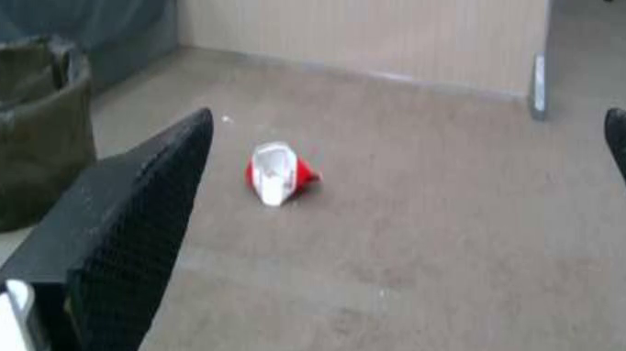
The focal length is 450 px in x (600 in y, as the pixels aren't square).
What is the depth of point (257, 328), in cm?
60.2
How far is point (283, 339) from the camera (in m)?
0.591
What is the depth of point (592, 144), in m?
1.150
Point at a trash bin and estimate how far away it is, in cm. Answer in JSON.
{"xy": [17, 173], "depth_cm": 49.0}
